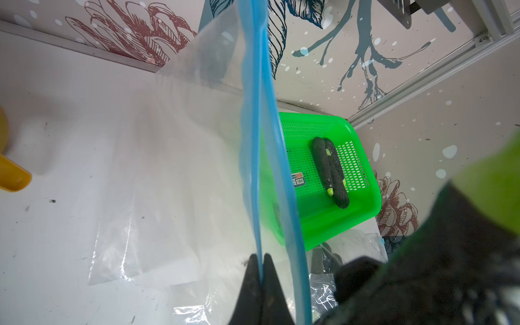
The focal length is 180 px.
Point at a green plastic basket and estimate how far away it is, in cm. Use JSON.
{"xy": [325, 220], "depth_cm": 44.6}
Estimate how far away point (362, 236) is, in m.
0.533
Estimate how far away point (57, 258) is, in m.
0.240
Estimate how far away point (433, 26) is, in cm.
44.1
